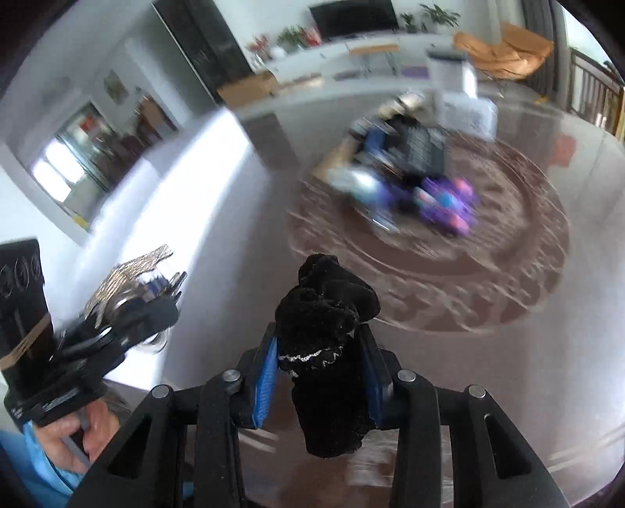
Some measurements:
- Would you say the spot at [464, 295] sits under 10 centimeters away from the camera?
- No.
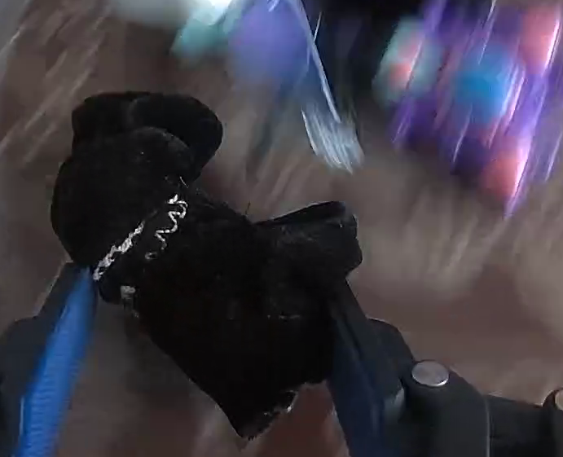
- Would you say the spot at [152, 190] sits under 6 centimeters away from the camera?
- No.
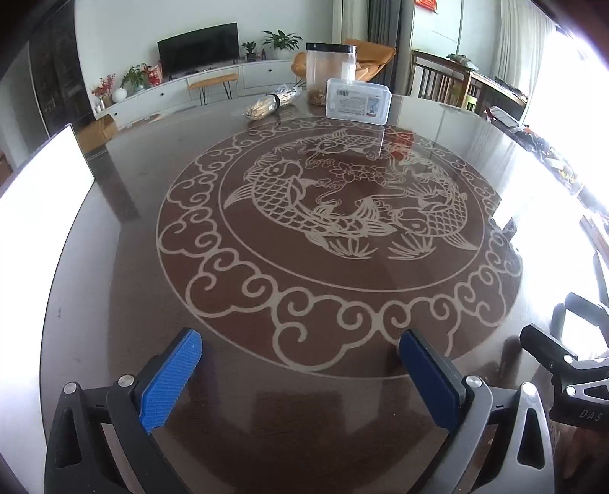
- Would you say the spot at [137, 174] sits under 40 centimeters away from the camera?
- Yes.
